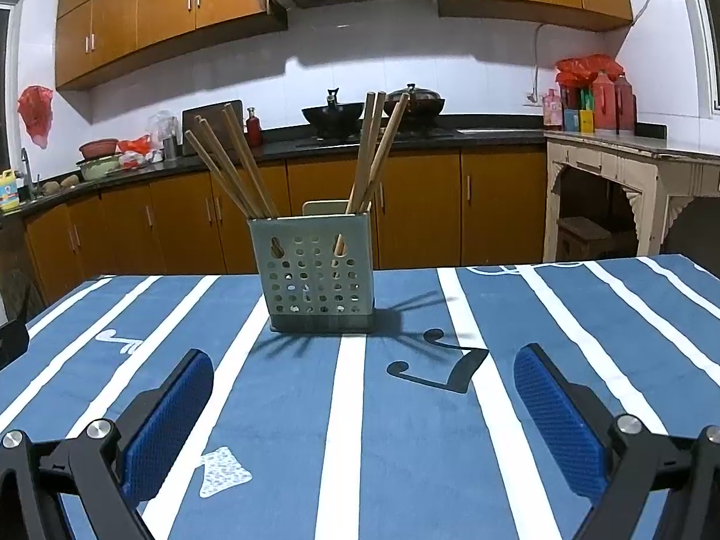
**Question:** how far is it the grey-green perforated utensil holder at [314, 289] to the chopstick at [233, 193]
A rough figure will do.
**Answer:** distance from the grey-green perforated utensil holder at [314, 289] to the chopstick at [233, 193] is roughly 6 inches

**Question:** Am I right that the grey-green perforated utensil holder is wider than 6.6 inches? Yes or no?
**Answer:** No.

**Question:** What's the z-distance of the grey-green perforated utensil holder from the camera? A rough figure will do.
**Answer:** From the viewpoint of this photo, the grey-green perforated utensil holder is 16 inches away.

